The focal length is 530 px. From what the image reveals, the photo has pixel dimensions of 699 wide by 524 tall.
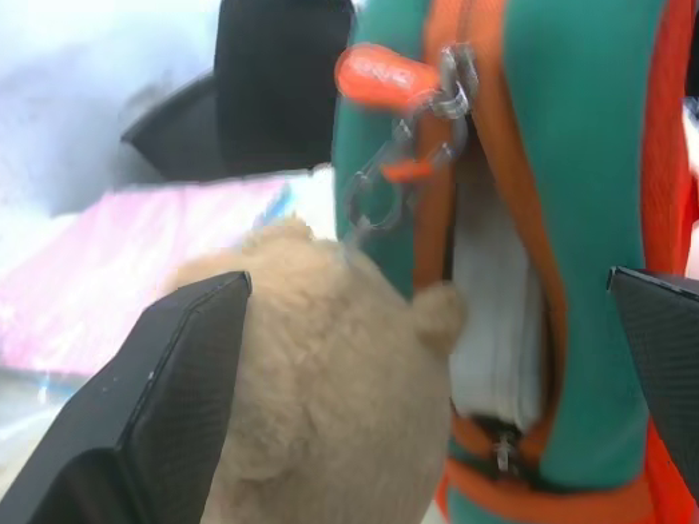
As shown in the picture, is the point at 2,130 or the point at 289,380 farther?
the point at 2,130

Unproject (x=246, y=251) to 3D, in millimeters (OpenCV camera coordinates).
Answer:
(-23, -2, 117)

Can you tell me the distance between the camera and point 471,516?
18.3 centimetres

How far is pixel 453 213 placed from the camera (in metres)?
0.134

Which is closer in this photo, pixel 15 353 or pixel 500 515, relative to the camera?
pixel 500 515

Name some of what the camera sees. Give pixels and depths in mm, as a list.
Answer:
- white box [496, 316]: 139 mm
- charm [317, 407]: 95 mm

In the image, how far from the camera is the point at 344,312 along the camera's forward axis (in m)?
0.106

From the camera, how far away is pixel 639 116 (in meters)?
0.100

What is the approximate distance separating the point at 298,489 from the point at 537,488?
9.8 cm

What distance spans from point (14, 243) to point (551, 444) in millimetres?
710

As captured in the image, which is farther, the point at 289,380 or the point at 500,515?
the point at 500,515

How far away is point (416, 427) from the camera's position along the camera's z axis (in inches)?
4.23

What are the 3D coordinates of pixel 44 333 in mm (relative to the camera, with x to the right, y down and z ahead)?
(-263, 62, 464)

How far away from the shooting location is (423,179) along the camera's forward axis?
0.421 ft

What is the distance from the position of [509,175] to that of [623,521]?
115mm

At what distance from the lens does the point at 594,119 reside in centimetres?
10.1

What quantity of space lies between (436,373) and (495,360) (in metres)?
0.034

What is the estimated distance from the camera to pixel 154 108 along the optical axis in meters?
0.842
